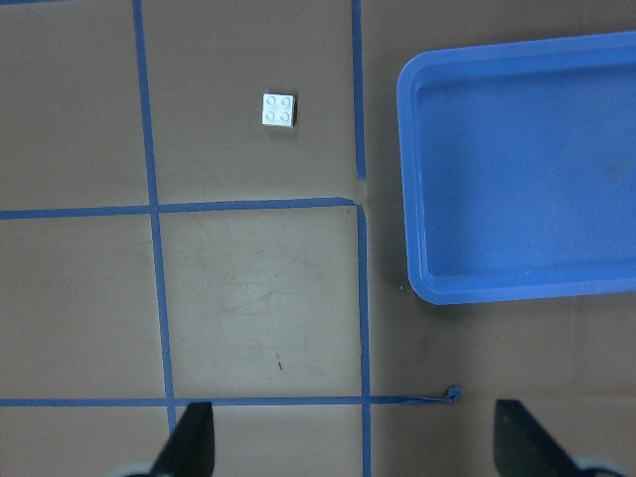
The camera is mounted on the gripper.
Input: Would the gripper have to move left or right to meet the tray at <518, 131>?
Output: Right.
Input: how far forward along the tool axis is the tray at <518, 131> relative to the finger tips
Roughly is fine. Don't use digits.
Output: Thirty-six centimetres.
